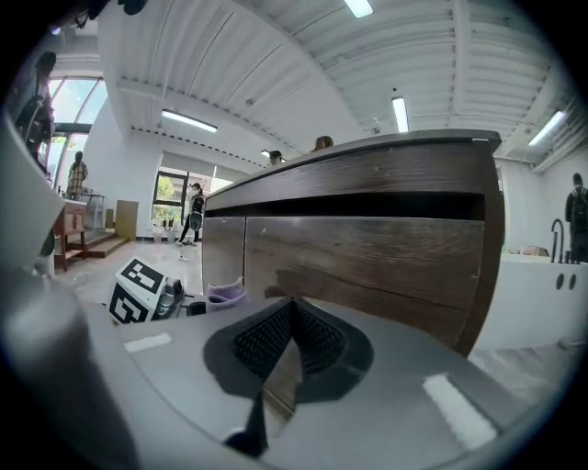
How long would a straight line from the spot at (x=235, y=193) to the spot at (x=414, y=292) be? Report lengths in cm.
39.1 centimetres.
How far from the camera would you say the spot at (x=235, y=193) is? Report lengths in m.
0.341 metres.
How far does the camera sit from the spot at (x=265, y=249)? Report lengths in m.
0.258 metres.
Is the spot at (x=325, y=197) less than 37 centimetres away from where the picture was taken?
Yes.
